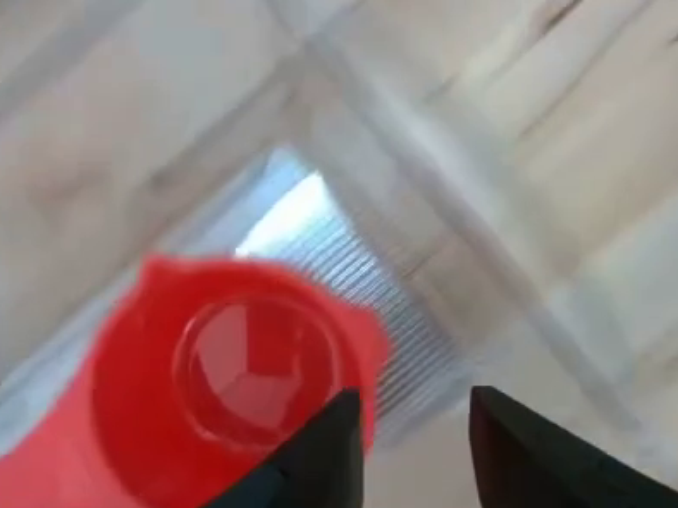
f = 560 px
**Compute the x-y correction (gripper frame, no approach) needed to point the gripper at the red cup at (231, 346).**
Move the gripper 0.059m left and 0.025m down.

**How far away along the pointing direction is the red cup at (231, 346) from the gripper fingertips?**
0.090m forward.

